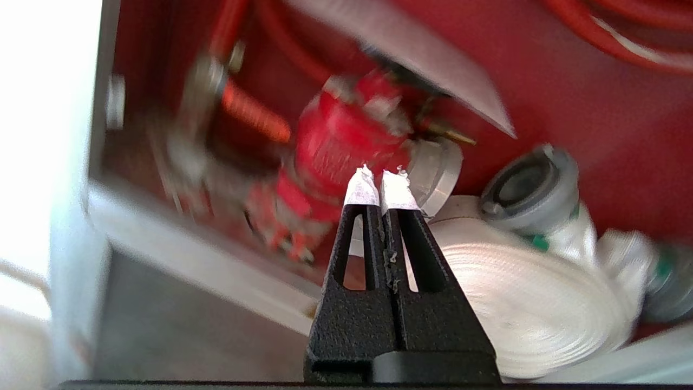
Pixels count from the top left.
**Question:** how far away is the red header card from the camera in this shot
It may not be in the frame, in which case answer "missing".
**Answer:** missing

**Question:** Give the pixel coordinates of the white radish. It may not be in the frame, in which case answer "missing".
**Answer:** missing

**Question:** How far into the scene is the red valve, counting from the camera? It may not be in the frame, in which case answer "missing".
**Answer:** Around 0.310 m

